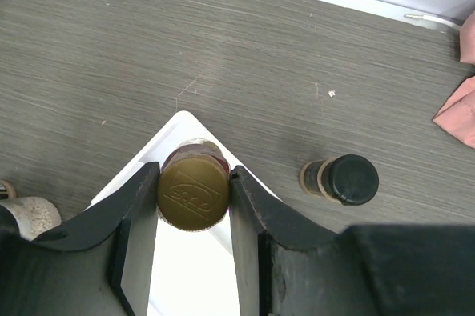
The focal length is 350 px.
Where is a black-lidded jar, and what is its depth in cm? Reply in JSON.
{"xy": [339, 179], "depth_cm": 27.7}
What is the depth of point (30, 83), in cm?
41.1
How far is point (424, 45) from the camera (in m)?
0.395
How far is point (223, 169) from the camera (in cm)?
13.4
